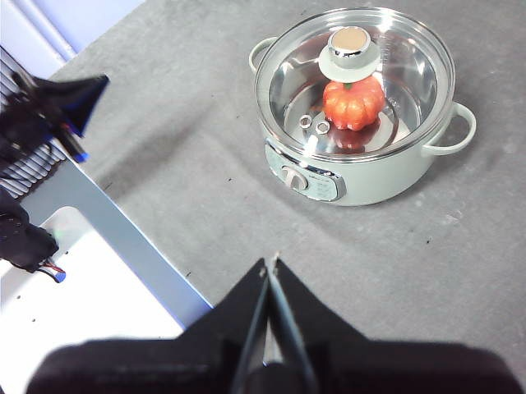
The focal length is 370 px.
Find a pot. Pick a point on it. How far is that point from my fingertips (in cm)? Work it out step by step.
Where the fingertips would meet: pixel (269, 267), depth ≈ 13.4 cm
Pot: pixel (342, 167), depth ≈ 41.6 cm
Forward = object depth - fingertip depth = 41.6 - 13.4 = 28.2 cm
Right of the fingertips ≈ 8.2 cm
Down from the fingertips ≈ -5.7 cm
Straight-line distance = sqrt(forward^2 + right^2 + down^2) = sqrt(28.2^2 + 8.2^2 + (-5.7)^2) = 29.9 cm
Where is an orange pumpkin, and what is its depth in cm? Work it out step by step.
Position in the image: (353, 104)
Opposite edges: (323, 109), (384, 100)
Size in the image = sqrt((384 - 323)^2 + (109 - 100)^2) = 62 px
Actual size ≈ 7.8 cm
Depth = focal length * actual size / size in the image = 370 * 7.8 / 62 = 46.5 cm
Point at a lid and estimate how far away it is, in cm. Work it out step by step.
Position in the image: (348, 45)
Opposite edges: (256, 84), (453, 84)
Size in the image = 453 - 256 = 197 px
Actual size ≈ 23.4 cm
Depth = focal length * actual size / size in the image = 370 * 23.4 / 197 = 43.9 cm
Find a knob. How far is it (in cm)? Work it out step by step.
Position in the image: (294, 180)
Opposite edges: (283, 174), (306, 185)
Size in the image = sqrt((306 - 283)^2 + (185 - 174)^2) = 25 px
Actual size ≈ 3.3 cm
Depth = focal length * actual size / size in the image = 370 * 3.3 / 25 = 48.8 cm
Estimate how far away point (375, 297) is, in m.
0.47
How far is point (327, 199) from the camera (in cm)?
47.5
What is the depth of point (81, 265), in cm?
55.1
